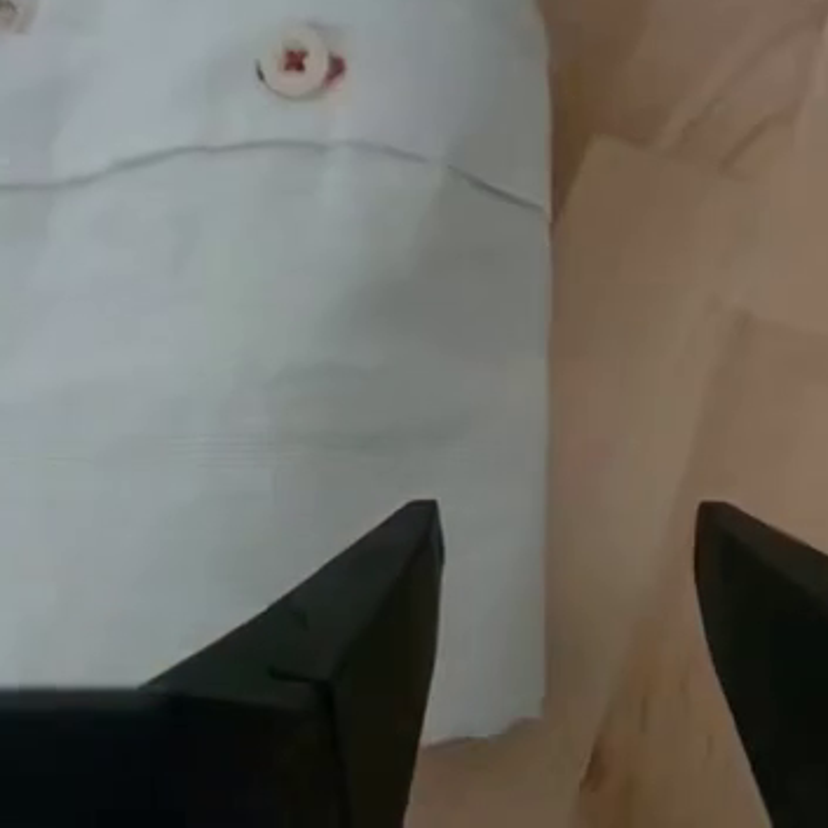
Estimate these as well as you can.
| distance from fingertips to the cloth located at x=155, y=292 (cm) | 9.5 |
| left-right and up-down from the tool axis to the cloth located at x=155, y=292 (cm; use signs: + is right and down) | (-7.8, -2.8) |
